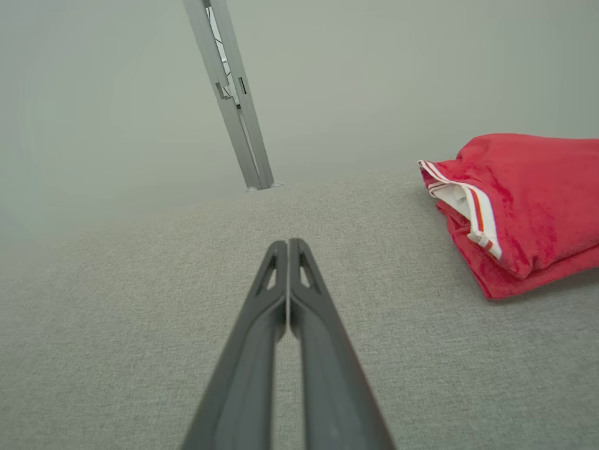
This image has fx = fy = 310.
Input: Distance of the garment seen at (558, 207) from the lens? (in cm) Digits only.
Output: 23.8
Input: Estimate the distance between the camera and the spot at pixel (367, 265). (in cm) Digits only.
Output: 29.5
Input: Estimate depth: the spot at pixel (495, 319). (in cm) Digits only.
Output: 23.1
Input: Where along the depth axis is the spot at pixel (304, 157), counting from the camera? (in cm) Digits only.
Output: 76.7
